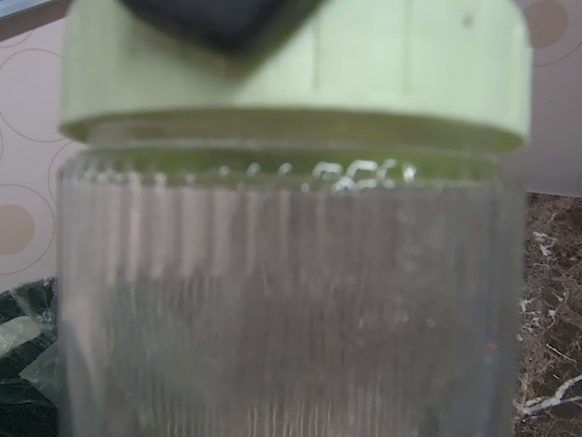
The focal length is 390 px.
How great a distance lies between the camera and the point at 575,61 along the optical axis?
0.535 m

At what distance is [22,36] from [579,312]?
691mm

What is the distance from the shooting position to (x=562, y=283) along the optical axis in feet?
1.519

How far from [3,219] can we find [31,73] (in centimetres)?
17.0

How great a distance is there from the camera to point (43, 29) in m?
0.466

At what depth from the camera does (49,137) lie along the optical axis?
0.493 meters

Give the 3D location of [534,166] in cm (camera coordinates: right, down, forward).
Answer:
(38.8, -7.9, 63.8)

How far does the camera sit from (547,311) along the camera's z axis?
0.442 metres

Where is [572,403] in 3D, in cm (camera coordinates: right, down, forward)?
(25.2, 15.5, 36.6)

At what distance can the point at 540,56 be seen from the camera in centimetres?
55.4

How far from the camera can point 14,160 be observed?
18.36 inches

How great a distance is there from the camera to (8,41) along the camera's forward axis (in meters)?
0.441

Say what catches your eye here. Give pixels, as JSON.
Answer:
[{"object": "green-lidded jar", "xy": [288, 309]}]
